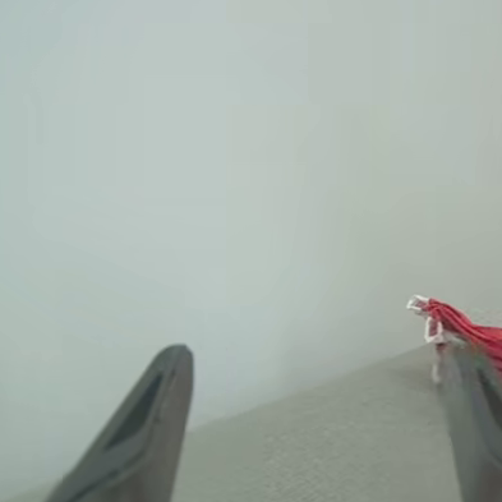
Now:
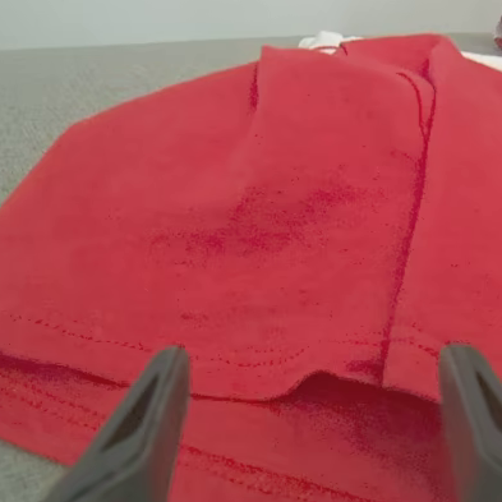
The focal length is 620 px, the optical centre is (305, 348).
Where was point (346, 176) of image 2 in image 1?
out of view
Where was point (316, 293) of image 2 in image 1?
out of view
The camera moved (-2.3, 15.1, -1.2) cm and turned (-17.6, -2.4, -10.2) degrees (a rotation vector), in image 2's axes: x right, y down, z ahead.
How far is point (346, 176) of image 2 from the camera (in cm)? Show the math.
Match in image 1: out of view, so can't triangulate
Estimated depth ~ 21.6 cm
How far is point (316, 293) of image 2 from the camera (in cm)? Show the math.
Match in image 1: out of view, so can't triangulate
Estimated depth ~ 20.2 cm
